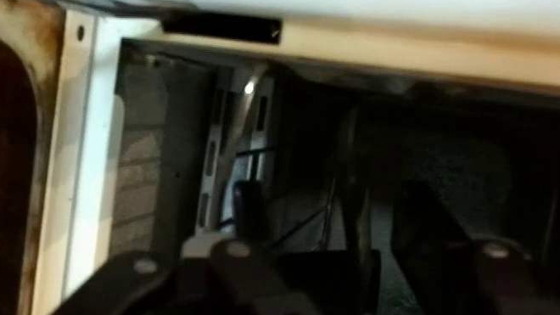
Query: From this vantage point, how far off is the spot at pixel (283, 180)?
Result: Roughly 300 mm.
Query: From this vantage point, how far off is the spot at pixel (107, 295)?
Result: Roughly 107 mm.
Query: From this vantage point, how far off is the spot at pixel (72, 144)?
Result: Roughly 155 mm.
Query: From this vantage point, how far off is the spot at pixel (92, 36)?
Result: Roughly 158 mm.
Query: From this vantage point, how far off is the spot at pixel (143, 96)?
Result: Roughly 207 mm.
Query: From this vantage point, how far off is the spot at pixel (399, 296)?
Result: Roughly 373 mm.
